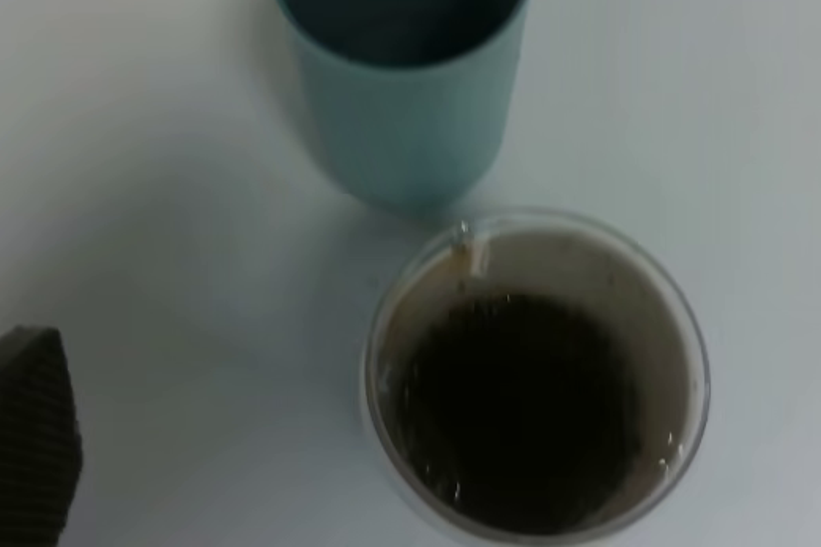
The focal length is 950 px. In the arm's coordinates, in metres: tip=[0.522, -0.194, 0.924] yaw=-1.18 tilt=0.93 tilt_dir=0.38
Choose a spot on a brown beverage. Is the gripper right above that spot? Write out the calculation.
Brown beverage: pixel (520, 404)
Spot straight below the gripper: below the image
Error right in the image ≈ 0.017 m
Error up in the image ≈ 0.041 m
Image right, in the arm's axes = (cos(yaw), sin(yaw)) = (cos(-1.18), sin(-1.18)) = (0.381, -0.925)
Image up, in the arm's axes = (-sin(yaw), cos(yaw)) = (0.925, 0.381)
Move = error right × image right + error up × image up = 0.017 × (0.381, -0.925) + 0.041 × (0.925, 0.381) = (0.044, 0.000) m
New position = tip + move = (0.522, -0.194) + (0.044, 0.000) = (0.566, -0.194) m
Length of the move = √(0.044² + 0.000²) = 0.044 m
Lined up (within 0.02 m)? 0.044 ≥ 0.02, so no
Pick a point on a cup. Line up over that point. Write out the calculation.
Cup: pixel (538, 374)
Spot straight below the gripper: below the image
Error right in the image ≈ 0.022 m
Error up in the image ≈ 0.048 m
Image right, in the arm's axes = (cos(yaw), sin(yaw)) = (cos(-1.18), sin(-1.18)) = (0.381, -0.925)
Image up, in the arm's axes = (-sin(yaw), cos(yaw)) = (0.925, 0.381)
Move = error right × image right + error up × image up = 0.022 × (0.381, -0.925) + 0.048 × (0.925, 0.381) = (0.053, -0.002) m
New position = tip + move = (0.522, -0.194) + (0.053, -0.002) = (0.575, -0.196) m
Length of the move = √(0.053² + (-0.002)²) = 0.053 m
Lined up to begin with (within 0.02 m)? 0.053 ≥ 0.02, so no
